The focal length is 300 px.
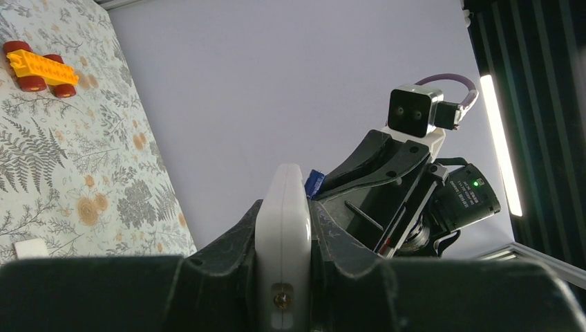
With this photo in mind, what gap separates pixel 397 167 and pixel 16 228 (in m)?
0.410

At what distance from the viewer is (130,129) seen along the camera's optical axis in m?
0.682

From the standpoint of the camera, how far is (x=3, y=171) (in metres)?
0.337

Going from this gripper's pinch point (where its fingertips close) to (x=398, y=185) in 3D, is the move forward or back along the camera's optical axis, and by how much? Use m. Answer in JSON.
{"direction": "forward", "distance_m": 0.086}

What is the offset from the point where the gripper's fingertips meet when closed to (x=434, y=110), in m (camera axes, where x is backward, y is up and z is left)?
(-0.114, 0.071, -0.127)

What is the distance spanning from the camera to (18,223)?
334 millimetres

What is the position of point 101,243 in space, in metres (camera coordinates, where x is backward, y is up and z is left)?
(-0.459, -0.115, 0.300)

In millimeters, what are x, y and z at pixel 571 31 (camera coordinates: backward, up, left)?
(-1782, 830, -1675)

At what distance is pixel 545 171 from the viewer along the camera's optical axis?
2.149 metres

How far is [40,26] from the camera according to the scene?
48.6 cm

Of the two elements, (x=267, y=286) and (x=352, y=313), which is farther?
(x=267, y=286)

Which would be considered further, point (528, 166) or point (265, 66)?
point (528, 166)

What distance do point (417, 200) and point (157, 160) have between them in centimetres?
70.4

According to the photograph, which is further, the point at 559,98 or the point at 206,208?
the point at 559,98

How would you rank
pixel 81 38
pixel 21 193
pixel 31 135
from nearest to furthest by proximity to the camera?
pixel 21 193, pixel 31 135, pixel 81 38

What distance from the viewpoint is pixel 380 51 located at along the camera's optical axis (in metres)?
0.852

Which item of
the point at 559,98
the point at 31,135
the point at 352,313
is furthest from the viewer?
the point at 559,98

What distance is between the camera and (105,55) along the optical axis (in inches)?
26.75

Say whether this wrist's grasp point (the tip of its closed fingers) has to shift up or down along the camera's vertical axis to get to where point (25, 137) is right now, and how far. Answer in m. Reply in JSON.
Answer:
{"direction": "up", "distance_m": 0.059}

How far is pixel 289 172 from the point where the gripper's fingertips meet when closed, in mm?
18

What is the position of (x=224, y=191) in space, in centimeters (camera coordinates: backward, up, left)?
(-86.2, -6.4, 20.3)

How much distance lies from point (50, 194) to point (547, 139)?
271.4 cm

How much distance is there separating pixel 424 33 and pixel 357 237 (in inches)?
32.73

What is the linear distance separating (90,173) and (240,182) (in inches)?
16.42

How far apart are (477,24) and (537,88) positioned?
28.24 inches

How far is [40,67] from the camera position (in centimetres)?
40.9

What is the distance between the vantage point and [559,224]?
2153mm
